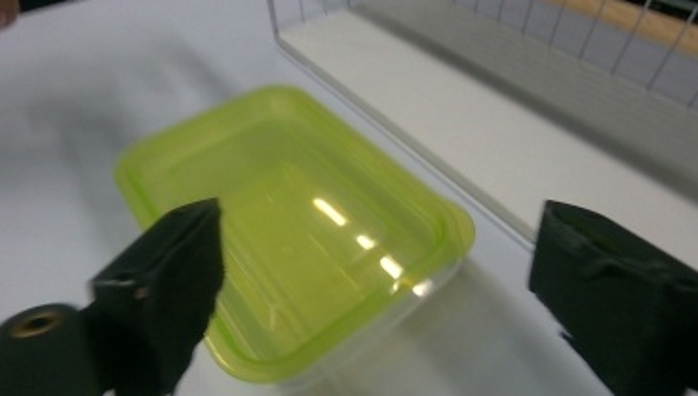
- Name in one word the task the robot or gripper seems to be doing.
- Grasping
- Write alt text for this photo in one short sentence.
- A blurry view of a green-lidded plastic container on a white surface between dark gripper fingers.
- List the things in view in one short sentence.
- A clear container with a green lid, a white surface, part of a wire rack or basket, and two dark gripper fingers are in view.
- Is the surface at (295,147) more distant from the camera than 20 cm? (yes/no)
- Yes.
